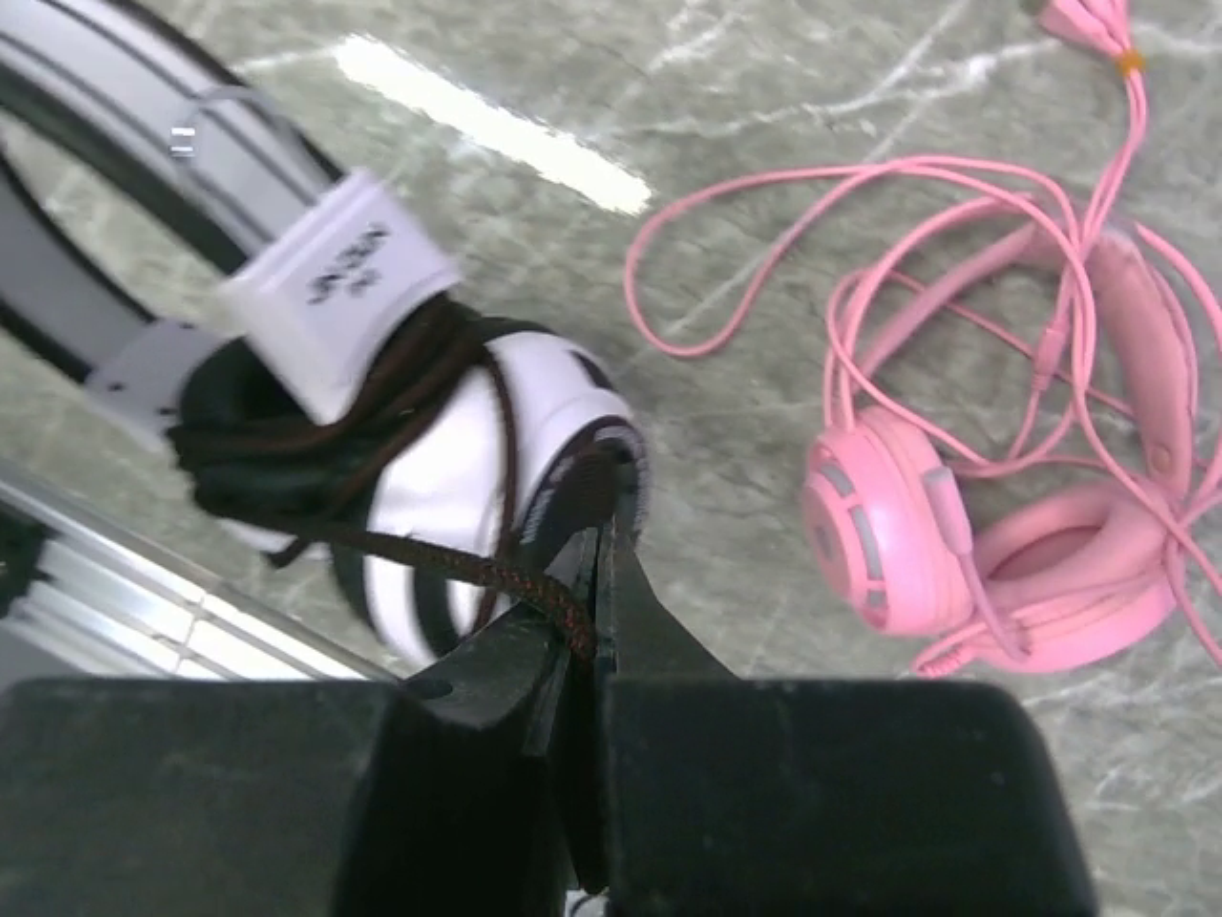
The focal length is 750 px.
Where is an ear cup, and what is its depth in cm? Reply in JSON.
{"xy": [881, 553], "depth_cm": 30.6}
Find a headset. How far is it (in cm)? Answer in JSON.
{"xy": [104, 81], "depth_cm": 13.6}
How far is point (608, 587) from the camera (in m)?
0.111
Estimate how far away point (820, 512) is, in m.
0.341
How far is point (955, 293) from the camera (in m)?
0.353
